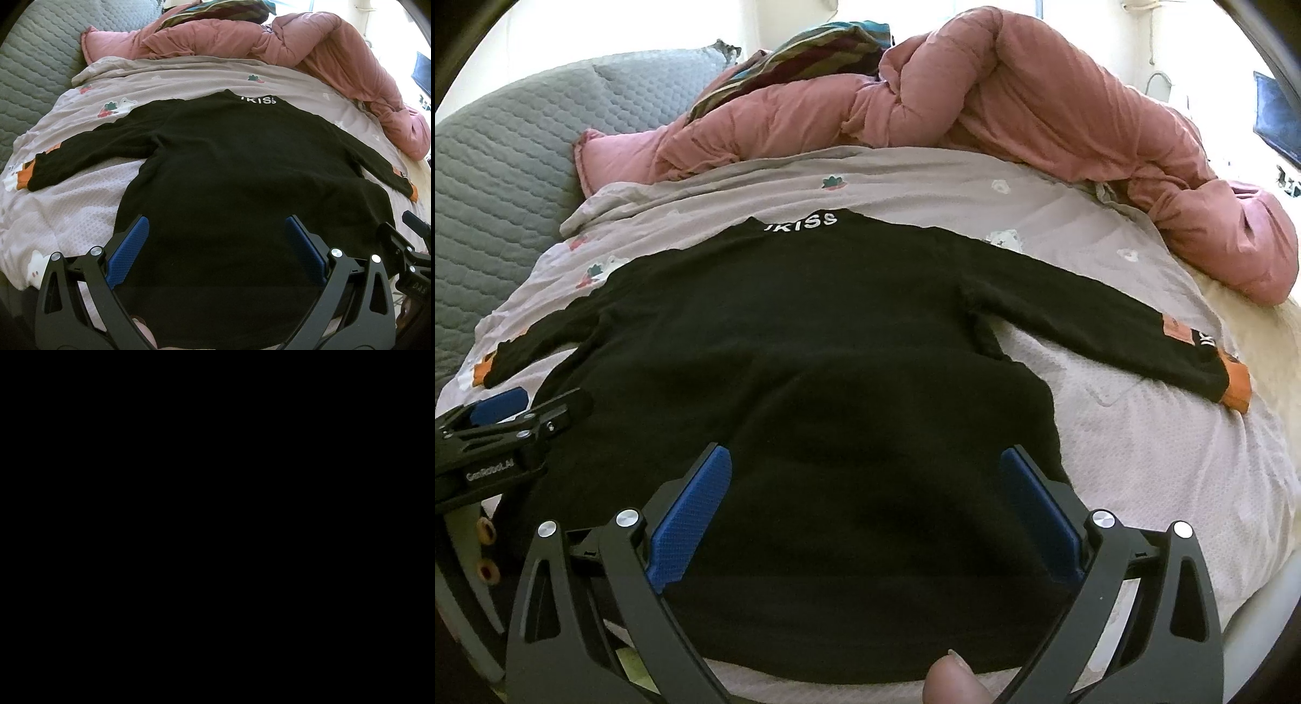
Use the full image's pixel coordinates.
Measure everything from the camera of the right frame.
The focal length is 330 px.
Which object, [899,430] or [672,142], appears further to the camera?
[672,142]

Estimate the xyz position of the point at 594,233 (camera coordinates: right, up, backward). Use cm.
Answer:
(-59.1, 26.8, -50.9)

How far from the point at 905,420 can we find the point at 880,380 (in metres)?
0.03

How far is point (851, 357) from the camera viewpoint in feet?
0.67

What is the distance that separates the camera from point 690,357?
0.738 ft

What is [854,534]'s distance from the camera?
14.1 centimetres

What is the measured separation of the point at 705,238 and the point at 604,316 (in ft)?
0.62

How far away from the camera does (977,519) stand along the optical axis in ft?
0.45

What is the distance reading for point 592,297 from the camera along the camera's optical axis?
338 mm

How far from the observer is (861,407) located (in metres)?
0.18

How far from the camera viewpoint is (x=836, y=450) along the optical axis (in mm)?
170

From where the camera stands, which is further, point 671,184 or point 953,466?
point 671,184

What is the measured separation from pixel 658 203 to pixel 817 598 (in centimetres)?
73.2

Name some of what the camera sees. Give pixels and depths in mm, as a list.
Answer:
- sheet [1139, 434]: 169 mm
- pink duvet [1030, 109]: 423 mm

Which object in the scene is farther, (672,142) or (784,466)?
(672,142)

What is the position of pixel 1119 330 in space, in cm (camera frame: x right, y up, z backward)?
(23.4, 2.4, -24.0)

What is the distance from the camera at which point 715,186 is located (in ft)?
1.82

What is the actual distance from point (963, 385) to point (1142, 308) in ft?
0.87
